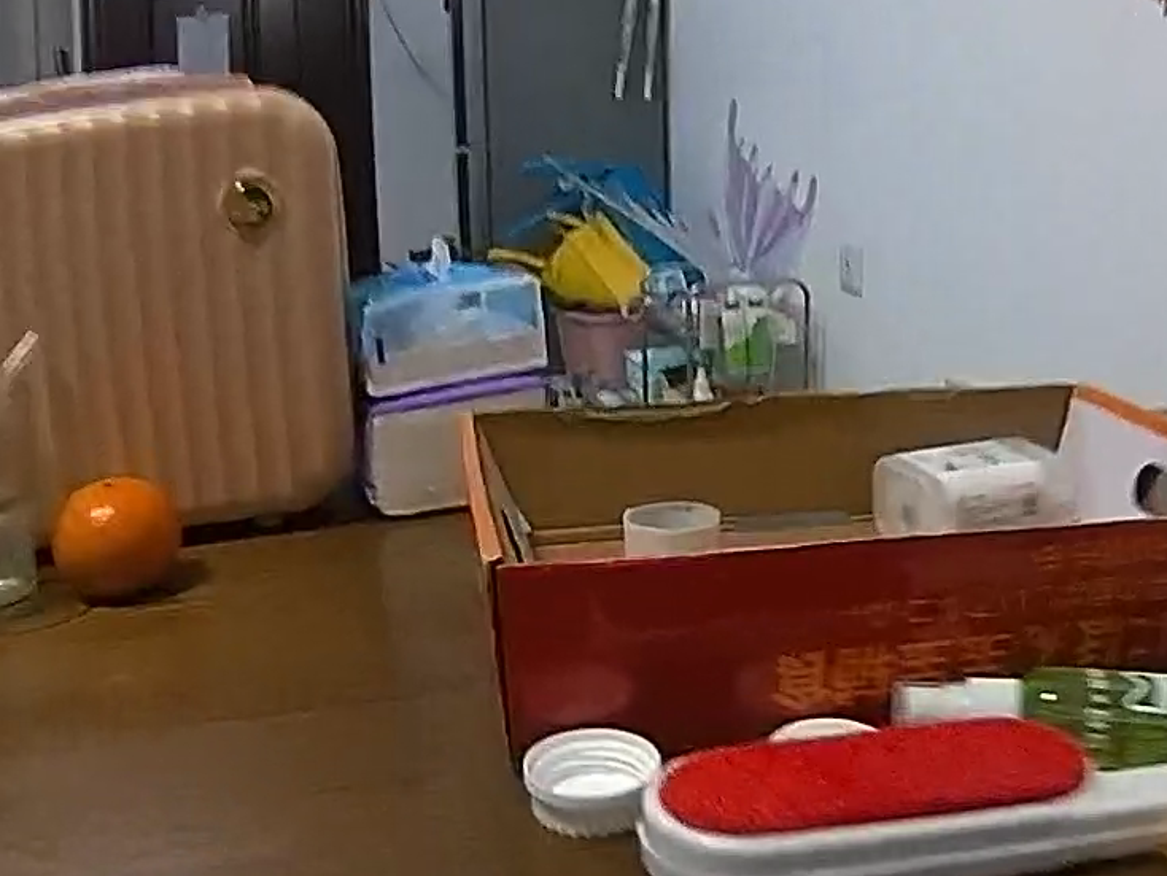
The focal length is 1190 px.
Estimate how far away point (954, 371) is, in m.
1.759
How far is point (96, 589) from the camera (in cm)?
52.2
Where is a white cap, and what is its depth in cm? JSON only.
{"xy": [589, 779], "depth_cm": 35.1}
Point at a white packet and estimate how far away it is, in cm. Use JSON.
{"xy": [975, 485], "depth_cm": 54.1}
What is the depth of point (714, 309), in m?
2.209
